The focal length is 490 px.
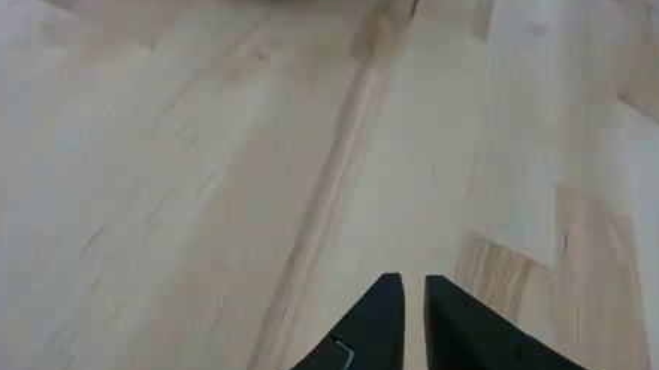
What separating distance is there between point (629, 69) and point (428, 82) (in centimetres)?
16.9

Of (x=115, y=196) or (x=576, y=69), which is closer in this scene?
(x=115, y=196)

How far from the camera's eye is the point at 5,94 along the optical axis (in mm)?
158

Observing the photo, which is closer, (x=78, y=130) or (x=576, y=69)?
(x=78, y=130)

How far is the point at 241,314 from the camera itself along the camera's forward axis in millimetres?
141

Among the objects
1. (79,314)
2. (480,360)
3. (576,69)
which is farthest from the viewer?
(576,69)

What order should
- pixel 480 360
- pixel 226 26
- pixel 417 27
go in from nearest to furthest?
pixel 480 360 < pixel 226 26 < pixel 417 27

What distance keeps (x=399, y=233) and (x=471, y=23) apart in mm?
154

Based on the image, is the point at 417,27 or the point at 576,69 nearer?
the point at 417,27

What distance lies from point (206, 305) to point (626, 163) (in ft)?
0.726

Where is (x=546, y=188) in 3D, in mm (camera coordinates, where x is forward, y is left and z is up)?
(211, -98, -2)

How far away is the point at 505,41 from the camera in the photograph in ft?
0.890

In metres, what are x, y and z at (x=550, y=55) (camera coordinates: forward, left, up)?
(0.278, -0.130, 0.076)

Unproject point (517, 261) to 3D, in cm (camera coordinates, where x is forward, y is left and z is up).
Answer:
(18.3, -7.4, -3.0)

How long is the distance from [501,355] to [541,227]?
0.148 meters

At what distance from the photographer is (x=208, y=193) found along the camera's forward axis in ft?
0.525

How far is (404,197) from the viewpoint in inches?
7.23

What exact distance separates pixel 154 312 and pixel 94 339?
1.5 cm

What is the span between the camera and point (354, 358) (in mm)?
65

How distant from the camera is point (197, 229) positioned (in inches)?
5.98

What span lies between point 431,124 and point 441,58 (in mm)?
48

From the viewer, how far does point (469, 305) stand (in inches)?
3.30

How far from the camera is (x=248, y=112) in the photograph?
184 mm
